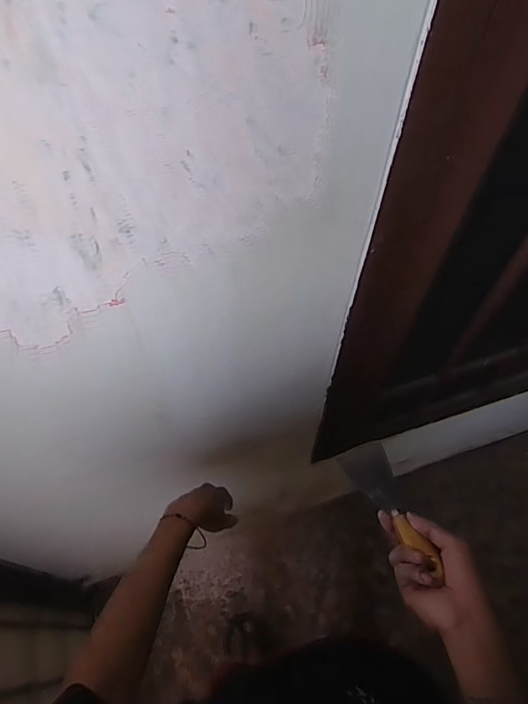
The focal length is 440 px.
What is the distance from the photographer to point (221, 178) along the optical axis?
342 millimetres

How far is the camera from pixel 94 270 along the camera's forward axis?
1.243 feet

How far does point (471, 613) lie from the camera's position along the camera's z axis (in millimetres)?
409

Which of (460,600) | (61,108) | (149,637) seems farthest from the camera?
(149,637)

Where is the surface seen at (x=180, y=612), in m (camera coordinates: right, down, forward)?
(-0.259, 0.806, 1.368)

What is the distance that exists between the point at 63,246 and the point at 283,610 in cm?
129.7

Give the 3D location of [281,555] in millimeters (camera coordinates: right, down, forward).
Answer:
(58, 666, 1449)

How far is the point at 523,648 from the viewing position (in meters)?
1.26

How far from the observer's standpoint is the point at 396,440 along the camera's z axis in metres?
1.60

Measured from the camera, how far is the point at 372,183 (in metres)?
0.40

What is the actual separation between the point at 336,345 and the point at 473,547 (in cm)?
120.3

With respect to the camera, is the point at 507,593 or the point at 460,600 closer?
the point at 460,600

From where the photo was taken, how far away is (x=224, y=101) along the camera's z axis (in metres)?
0.29

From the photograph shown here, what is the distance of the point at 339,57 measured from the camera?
0.967 feet

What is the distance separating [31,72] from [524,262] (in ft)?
1.97

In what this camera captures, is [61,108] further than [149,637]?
No

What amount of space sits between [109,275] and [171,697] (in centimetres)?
133.0

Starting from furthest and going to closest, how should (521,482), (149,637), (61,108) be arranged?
1. (521,482)
2. (149,637)
3. (61,108)

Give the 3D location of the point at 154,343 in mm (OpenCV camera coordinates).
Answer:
(-117, -9, 474)

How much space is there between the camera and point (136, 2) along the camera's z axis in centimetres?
23.5

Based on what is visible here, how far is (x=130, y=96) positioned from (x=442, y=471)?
161.0 centimetres

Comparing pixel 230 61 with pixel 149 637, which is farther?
pixel 149 637

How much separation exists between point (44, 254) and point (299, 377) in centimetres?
42.5
